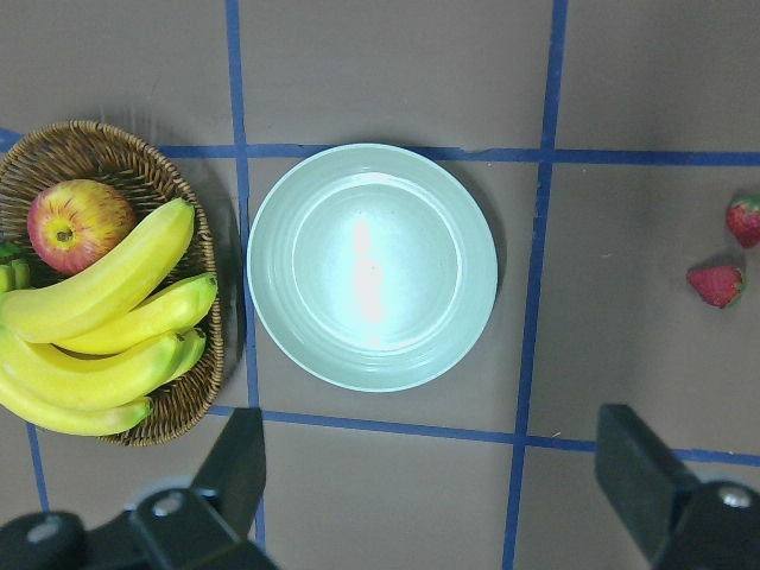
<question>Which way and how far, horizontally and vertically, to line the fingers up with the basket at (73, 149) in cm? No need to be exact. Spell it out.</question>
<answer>twenty-seven centimetres to the left, nine centimetres up</answer>
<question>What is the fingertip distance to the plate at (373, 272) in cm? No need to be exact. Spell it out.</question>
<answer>twenty-nine centimetres</answer>
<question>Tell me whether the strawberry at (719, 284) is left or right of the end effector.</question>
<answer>right</answer>
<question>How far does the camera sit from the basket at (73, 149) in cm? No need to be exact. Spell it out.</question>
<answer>forty-four centimetres</answer>
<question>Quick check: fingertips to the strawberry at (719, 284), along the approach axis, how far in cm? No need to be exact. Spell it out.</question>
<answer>twenty-four centimetres</answer>
